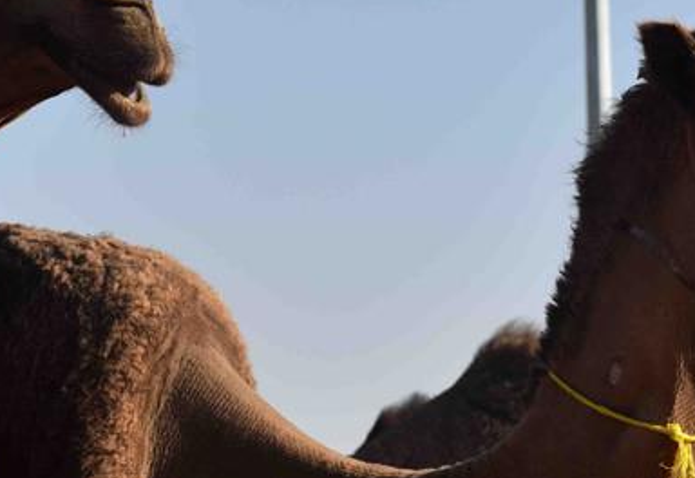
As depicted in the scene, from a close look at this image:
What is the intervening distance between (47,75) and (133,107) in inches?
9.6

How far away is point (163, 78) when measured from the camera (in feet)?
14.7

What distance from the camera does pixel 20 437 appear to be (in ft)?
22.0

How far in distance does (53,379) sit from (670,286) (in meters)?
1.68

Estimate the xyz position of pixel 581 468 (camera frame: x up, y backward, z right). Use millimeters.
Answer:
(-531, -6033, 544)

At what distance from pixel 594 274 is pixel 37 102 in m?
1.99

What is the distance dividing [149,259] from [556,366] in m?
1.38

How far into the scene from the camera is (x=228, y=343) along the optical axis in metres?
7.09

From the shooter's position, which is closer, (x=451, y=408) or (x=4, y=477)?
(x=4, y=477)

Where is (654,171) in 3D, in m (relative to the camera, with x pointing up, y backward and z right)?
(0.17, -6.31, 0.75)

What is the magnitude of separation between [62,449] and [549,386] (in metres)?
1.28

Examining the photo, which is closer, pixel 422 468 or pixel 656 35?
pixel 656 35

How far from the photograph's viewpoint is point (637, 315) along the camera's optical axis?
6.12 meters

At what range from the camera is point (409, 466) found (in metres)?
8.38

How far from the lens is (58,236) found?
718 centimetres

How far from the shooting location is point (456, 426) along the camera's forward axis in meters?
8.54

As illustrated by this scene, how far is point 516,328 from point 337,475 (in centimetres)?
257

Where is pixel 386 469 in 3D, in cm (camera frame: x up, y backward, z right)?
(-58, -653, 10)

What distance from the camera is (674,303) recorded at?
6084 millimetres

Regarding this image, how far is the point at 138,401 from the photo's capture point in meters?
6.70
